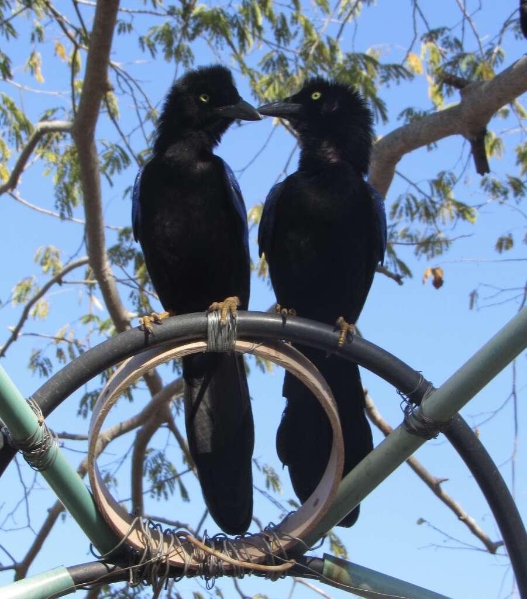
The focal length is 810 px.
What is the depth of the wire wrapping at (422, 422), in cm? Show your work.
Edge pixels: (431, 385), (431, 439)
Physical size ≈ 19.6 cm
Size in the image = 439 - 385 = 54 px
Depth = focal length * physical size / size in the image = 810 * 19.6 / 54 = 294.0 cm
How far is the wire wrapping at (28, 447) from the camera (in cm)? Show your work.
Edge pixels: (1, 421), (41, 471)
Physical size ≈ 21.5 cm
Size in the image = sqrt((41 - 1)^2 + (471 - 421)^2) = 64 px
Depth = focal length * physical size / size in the image = 810 * 21.5 / 64 = 272.1 cm
